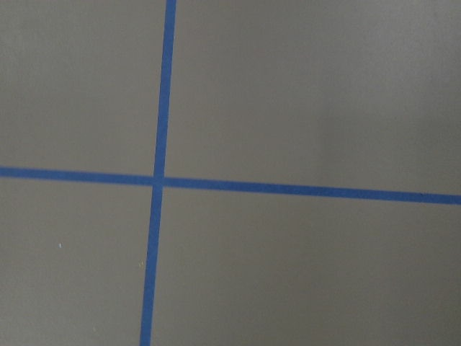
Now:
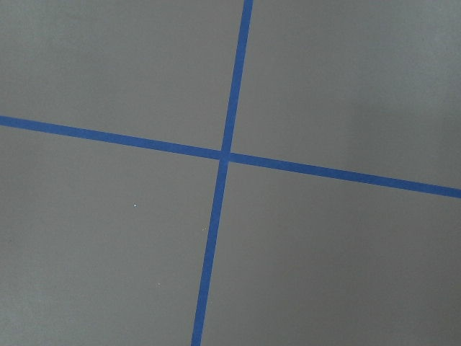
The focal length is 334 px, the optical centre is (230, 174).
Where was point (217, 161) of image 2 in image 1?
[150, 188]
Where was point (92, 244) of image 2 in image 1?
[16, 293]
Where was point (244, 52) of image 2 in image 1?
[170, 67]
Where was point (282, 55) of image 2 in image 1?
[212, 67]
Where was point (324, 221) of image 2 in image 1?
[272, 242]
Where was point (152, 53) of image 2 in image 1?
[68, 76]
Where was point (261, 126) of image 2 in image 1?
[195, 145]
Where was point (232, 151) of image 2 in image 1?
[165, 175]
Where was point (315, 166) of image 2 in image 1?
[258, 184]
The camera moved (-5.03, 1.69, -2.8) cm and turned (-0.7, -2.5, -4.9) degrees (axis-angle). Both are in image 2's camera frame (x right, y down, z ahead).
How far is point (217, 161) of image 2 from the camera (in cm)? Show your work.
In image 1: (150, 188)
Lens distortion: small
Without the rotation = (150, 188) rotated by (0.7, 2.5, 4.9) degrees = (165, 178)
Shift in x = 165 - 217 = -52 px
Pixels from centre = 165 - 230 = -65 px
Depth = (focal length * move right - pixels from centre * move ahead) / shift = (334 * (-5.03) - (-65) * (-2.8)) / (-52) = (-1680.02 - 182) / (-52) = -1862.02 / (-52) = 35.8 cm
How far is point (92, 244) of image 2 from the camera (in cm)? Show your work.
In image 1: (16, 293)
Lens distortion: small
Without the rotation = (16, 293) rotated by (0.7, 2.5, 4.9) degrees = (28, 268)
Shift in x = 28 - 92 = -64 px
Pixels from centre = 28 - 230 = -202 px
Depth = (focal length * move right - pixels from centre * move ahead) / shift = (334 * (-5.03) - (-202) * (-2.8)) / (-64) = (-1680.02 - 565.6) / (-64) = -2245.62 / (-64) = 35.1 cm
